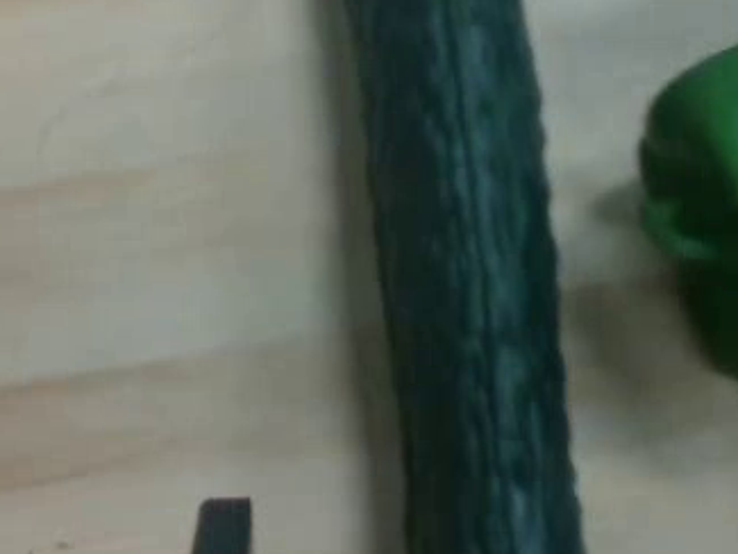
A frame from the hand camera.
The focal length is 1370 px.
Prompt: What's the camera's distance to the cucumber at (459, 273)?
Response: approximately 268 mm

Prompt: From the camera, how far is the spot at (323, 28)?
Response: approximately 327 mm

Prompt: Checking: how far is the spot at (416, 539) from my camera right now?
Response: approximately 270 mm

Prompt: What is the true 3D distance from the cucumber at (459, 273) to the spot at (300, 368)?
Response: approximately 55 mm

Prompt: Could you estimate how far the spot at (328, 53) is from the camera?
Response: approximately 325 mm

Prompt: Is the camera more than 500 mm away from the spot at (316, 241)? Return a boolean.
Response: false

